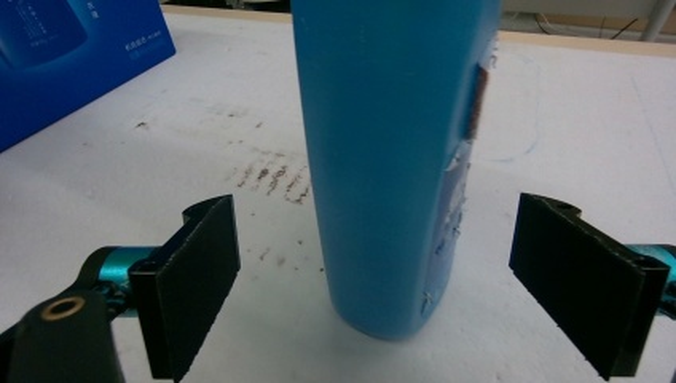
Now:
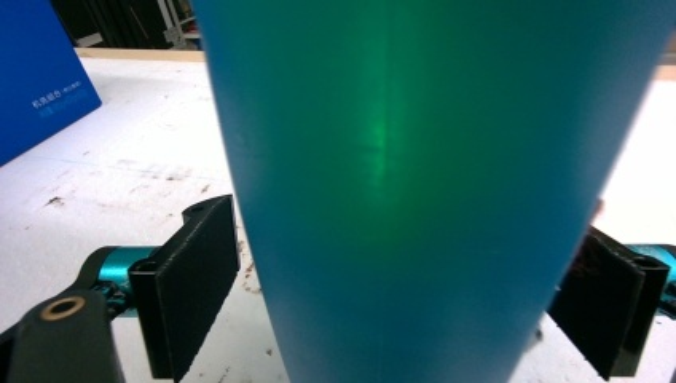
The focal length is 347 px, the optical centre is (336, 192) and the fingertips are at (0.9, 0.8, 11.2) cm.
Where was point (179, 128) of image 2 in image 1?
[239, 76]
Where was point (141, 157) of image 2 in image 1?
[208, 97]
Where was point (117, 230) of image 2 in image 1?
[189, 150]
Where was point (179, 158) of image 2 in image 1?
[238, 100]
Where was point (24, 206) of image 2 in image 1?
[119, 127]
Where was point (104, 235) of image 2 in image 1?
[179, 153]
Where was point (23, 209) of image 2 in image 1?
[118, 129]
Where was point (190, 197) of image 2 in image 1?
[247, 130]
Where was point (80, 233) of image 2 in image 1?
[161, 149]
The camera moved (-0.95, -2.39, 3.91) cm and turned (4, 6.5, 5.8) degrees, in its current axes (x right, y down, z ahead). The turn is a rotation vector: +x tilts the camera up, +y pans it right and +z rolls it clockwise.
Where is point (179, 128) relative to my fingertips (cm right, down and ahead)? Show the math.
Match in image 1: (239, 76)
Lens distortion: small
Corrected for the turn = (239, 76) rotated by (-4, -6.5, -5.8) degrees = (187, 111)
Disparity in y = 111 − 128 = -17 px
Pixels from centre = 111 − 192 = -81 px
Depth = (focal length × move down − pixels from centre × move ahead) ÷ disparity = (347 × (-2.39) − (-81) × 3.91) ÷ (-17) = (-829.33 − (-316.71)) ÷ (-17) = -512.62 ÷ (-17) = 30.2 cm
Right of the camera = (x − centre x) × depth ÷ focal length = (179 − 336) × 30.2 ÷ 347 = -13.7 cm
Down from the camera = (y − centre y) × depth ÷ focal length = (128 − 192) × 30.2 ÷ 347 = -5.6 cm
Offset = (right, down, depth) − fingertips = (-13.7, -5.6, 30.2) − (0.9, 0.8, 11.2) = (-14.6, -6.4, 19.0) cm
Would the fingertips close on that exact spot? no
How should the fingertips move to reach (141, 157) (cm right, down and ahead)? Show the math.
Match in image 1: (208, 97)
Lens distortion: small
Corrected for the turn = (208, 97) rotated by (-4, -6.5, -5.8) degrees = (155, 134)
Disparity in y = 134 − 157 = -23 px
Pixels from centre = 134 − 192 = -58 px
Depth = (focal length × move down − pixels from centre × move ahead) ÷ disparity = (347 × (-2.39) − (-58) × 3.91) ÷ (-23) = (-829.33 − (-226.78)) ÷ (-23) = -602.55 ÷ (-23) = 26.2 cm
Right of the camera ≈ -14.9 cm
Down from the camera ≈ -2.7 cm
Offset = (right, down, depth) − fingertips = (-14.9, -2.7, 26.2) − (0.9, 0.8, 11.2) = (-15.8, -3.5, 15.0) cm
Would the fingertips close on that exact spot? no
